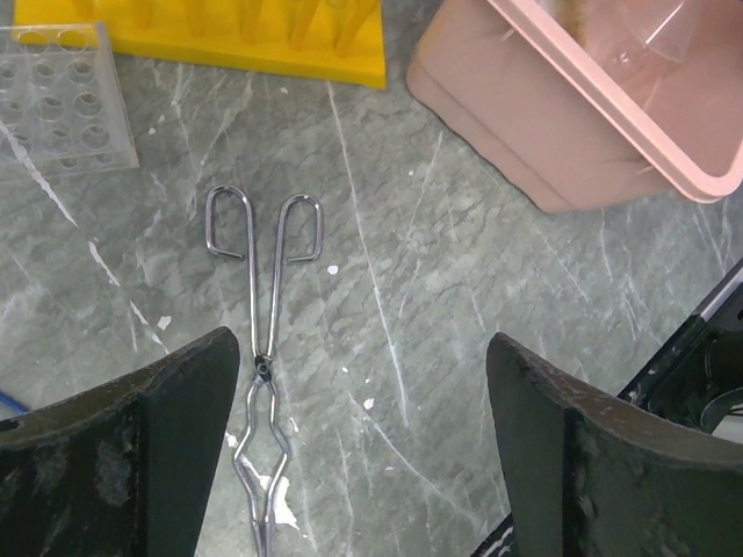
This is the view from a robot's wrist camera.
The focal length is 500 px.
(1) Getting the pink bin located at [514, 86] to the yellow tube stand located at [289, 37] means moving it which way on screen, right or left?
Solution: left
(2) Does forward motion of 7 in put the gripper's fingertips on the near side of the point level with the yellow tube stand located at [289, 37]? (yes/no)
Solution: yes
